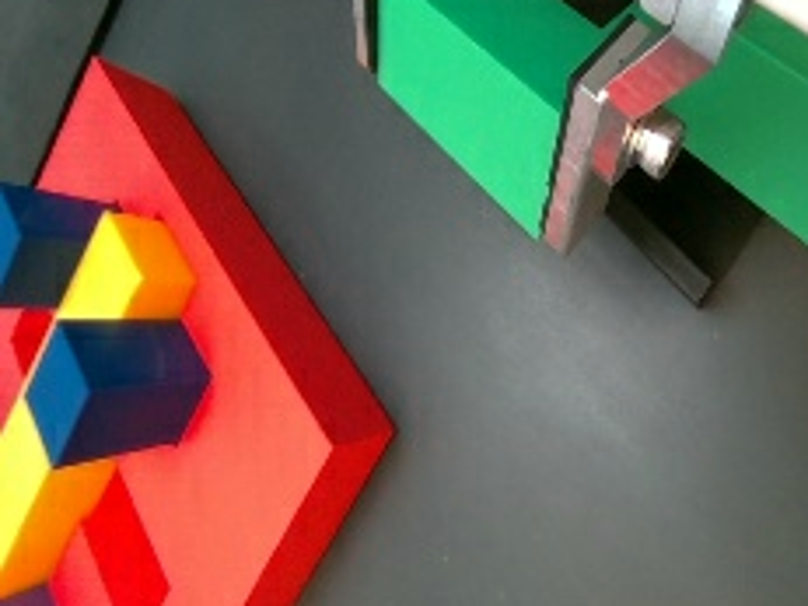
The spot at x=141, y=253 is 7.5 centimetres above the table.
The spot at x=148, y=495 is 5.3 centimetres above the table.
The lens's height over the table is 23.7 centimetres.
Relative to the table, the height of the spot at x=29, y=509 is 8.0 centimetres.
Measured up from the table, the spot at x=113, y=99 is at 5.4 centimetres.
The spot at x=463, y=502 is 0.0 centimetres above the table.
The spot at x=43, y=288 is 9.1 centimetres above the table.
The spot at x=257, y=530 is 5.3 centimetres above the table.
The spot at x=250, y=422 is 5.3 centimetres above the table.
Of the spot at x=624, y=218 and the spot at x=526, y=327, the spot at x=526, y=327 is lower.
